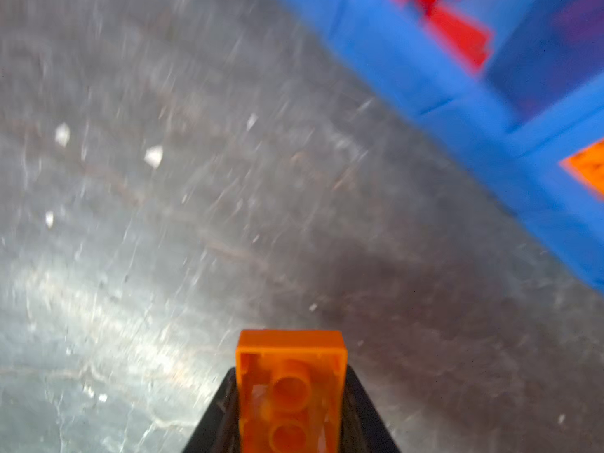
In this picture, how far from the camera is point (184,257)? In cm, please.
~15.6 cm

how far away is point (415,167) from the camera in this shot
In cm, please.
~19.1 cm

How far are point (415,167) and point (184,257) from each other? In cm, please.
~15.7 cm

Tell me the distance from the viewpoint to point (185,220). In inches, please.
~6.2 in

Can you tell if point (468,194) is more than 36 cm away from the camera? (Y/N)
N

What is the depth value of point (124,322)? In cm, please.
~14.8 cm

